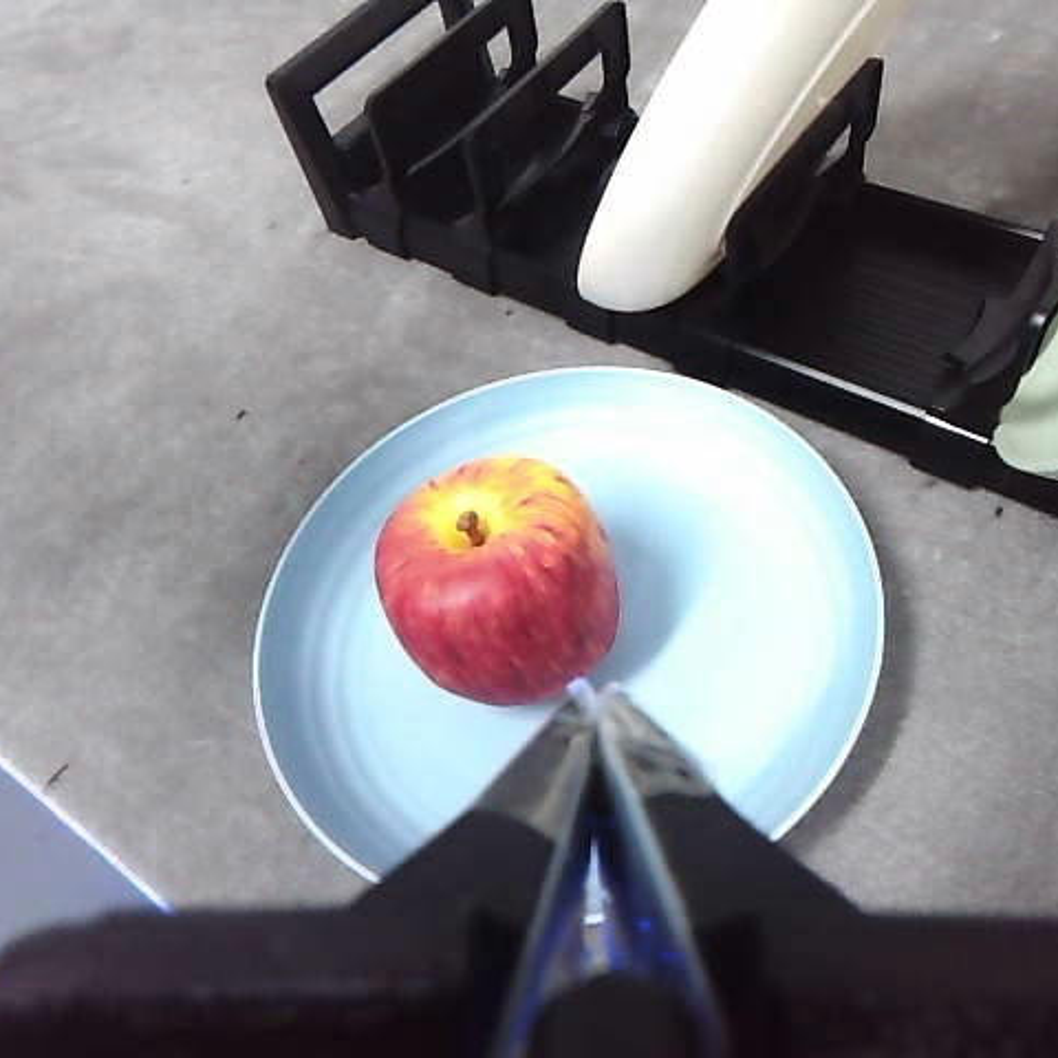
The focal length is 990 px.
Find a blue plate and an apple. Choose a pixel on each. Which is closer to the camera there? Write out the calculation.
Blue plate: pixel (748, 649), depth ≈ 32.2 cm
Apple: pixel (494, 563), depth ≈ 27.0 cm
Compare the depths: 27.0 < 32.2
Answer: apple
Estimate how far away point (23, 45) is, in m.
0.641
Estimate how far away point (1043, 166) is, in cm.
43.8
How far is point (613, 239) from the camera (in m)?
0.293
